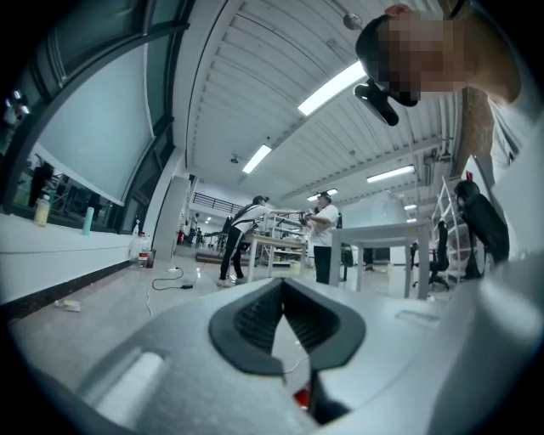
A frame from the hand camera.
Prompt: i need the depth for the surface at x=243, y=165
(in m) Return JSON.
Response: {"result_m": 3.43}

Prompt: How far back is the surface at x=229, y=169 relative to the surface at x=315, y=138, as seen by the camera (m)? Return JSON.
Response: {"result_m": 1.35}

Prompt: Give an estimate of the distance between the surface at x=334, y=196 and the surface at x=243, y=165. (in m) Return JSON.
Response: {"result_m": 3.42}

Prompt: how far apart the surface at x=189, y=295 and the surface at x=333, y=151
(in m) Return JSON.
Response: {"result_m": 3.47}

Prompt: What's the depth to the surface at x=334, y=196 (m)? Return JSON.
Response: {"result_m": 4.63}

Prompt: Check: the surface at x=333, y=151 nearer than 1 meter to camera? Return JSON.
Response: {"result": false}

